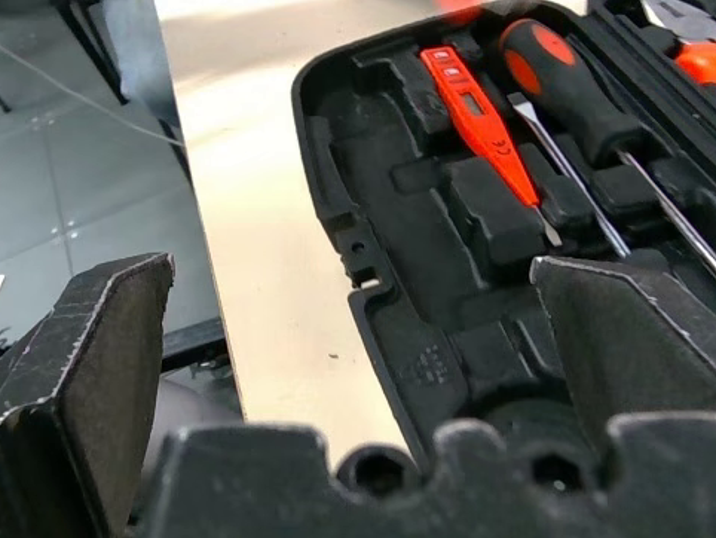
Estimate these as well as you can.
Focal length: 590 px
What's the distance from my viewpoint to the screwdriver at pixel (588, 94)?
Answer:
Depth: 25.0 cm.
How far from the camera would you say the orange tester pen at pixel (480, 109) is?
Answer:
About 25.7 cm from the camera.
From the screwdriver at pixel (588, 94), how far is the orange tester pen at pixel (480, 109)?
Answer:
It's about 4.4 cm.
From the camera's point of view, is the surface at (593, 425) or the surface at (446, 327) farther away?
Answer:
The surface at (446, 327) is further.
